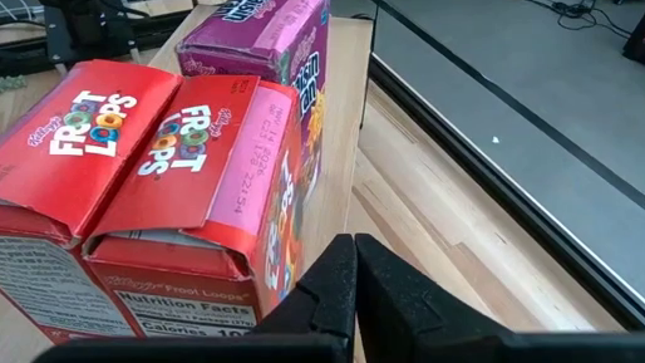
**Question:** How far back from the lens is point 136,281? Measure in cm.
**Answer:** The depth is 9.7 cm.

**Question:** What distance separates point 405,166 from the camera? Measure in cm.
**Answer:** It's about 50.0 cm away.

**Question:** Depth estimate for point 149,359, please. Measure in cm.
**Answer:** Roughly 3.4 cm.

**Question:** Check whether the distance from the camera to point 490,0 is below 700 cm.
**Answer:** yes

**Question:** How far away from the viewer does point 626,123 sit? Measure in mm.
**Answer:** It's about 1995 mm away.

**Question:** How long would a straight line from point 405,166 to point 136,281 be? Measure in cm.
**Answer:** The distance is about 43.1 cm.

